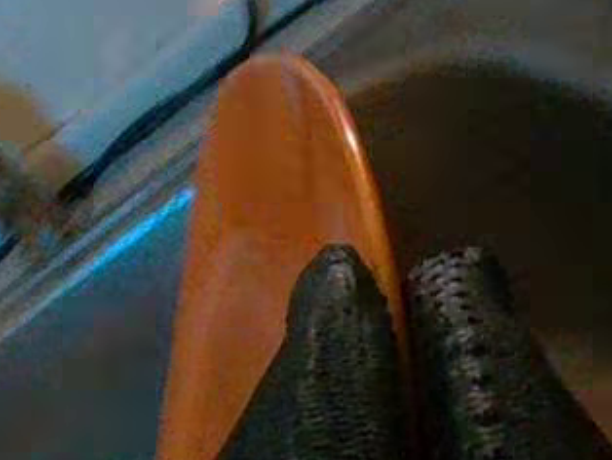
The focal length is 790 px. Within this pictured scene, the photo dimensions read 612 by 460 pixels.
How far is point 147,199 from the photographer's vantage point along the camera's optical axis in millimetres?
382

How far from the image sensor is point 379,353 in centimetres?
7.4

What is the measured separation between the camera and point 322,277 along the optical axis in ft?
0.283

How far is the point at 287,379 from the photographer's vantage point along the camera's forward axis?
72 millimetres

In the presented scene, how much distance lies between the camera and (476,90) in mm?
298

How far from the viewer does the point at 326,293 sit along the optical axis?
3.24 inches

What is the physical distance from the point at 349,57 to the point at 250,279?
18.0cm

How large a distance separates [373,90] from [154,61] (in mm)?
164

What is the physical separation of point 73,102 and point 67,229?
0.268 feet

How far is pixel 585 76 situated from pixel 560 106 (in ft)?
0.058

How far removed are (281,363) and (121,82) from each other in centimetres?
40.0

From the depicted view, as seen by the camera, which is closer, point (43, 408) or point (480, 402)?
point (480, 402)

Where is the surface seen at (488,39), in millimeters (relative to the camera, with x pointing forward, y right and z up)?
(291, 69, 72)

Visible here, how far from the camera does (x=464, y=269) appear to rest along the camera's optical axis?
8.4 cm

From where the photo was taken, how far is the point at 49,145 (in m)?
0.453

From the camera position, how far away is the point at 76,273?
1.278ft

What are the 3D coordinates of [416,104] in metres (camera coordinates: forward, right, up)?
(0.329, 0.047, 0.053)

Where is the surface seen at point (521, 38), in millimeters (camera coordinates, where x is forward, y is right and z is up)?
(273, 77, 68)
